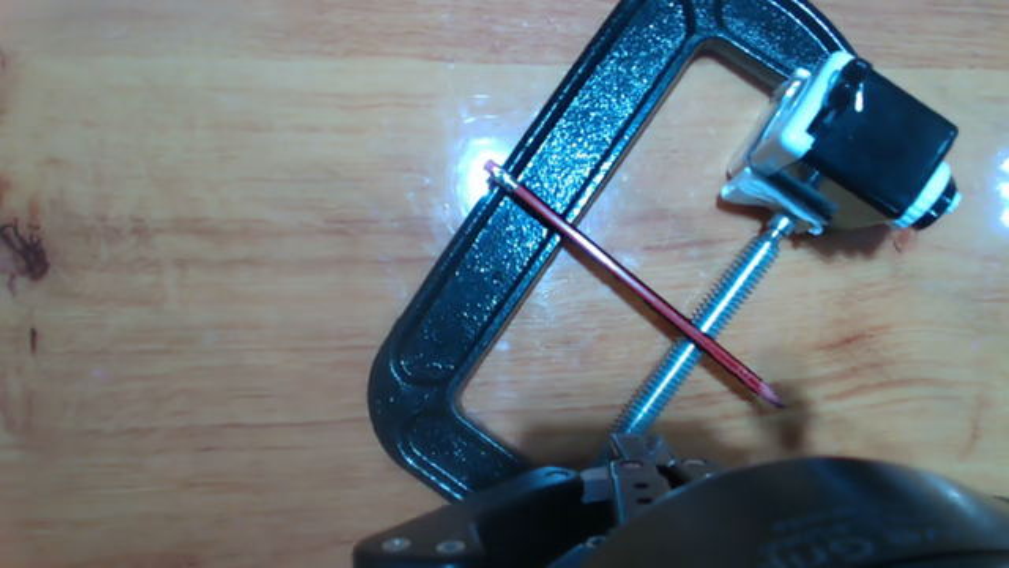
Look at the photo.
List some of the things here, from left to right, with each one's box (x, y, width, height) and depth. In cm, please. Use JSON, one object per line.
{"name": "black metal C-clamp", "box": [369, 0, 482, 500], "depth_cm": 34.9}
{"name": "black and white device", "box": [722, 52, 240, 183], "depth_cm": 27.5}

